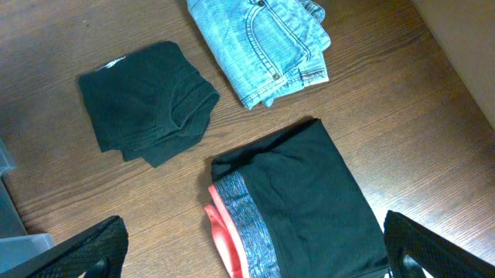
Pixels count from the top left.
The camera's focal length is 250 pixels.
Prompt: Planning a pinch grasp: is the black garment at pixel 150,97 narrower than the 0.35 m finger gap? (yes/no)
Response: Yes

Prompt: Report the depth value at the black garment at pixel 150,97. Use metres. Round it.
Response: 0.34 m

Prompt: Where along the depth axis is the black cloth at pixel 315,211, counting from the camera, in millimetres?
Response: 330 mm

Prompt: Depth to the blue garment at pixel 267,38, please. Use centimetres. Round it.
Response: 35 cm

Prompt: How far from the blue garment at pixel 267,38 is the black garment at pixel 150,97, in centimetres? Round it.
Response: 18 cm

